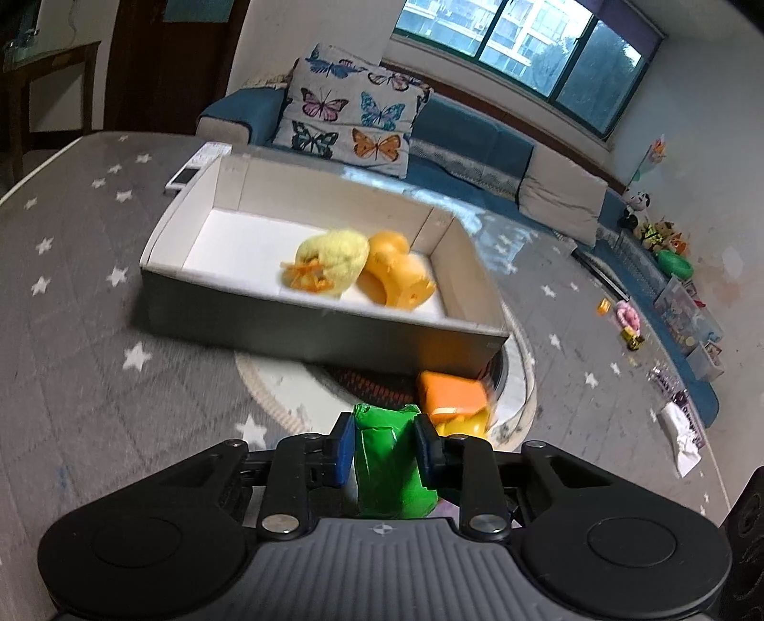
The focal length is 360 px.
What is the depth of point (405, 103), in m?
1.338
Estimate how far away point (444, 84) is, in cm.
170.7
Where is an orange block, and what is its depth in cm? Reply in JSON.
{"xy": [447, 397], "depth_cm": 27.0}
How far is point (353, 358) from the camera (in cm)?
27.0
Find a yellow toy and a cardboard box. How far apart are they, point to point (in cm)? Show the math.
Yellow toy: pixel (404, 279), depth ≈ 30.5 cm
Cardboard box: pixel (216, 251), depth ≈ 30.2 cm
Offset in the image plane ≈ 17.9 cm
Depth offset = 30.5 - 30.2 = 0.3 cm
Straight-line distance = √(offset in the image plane² + depth offset²) = √(17.9² + 0.3²) = 17.9 cm
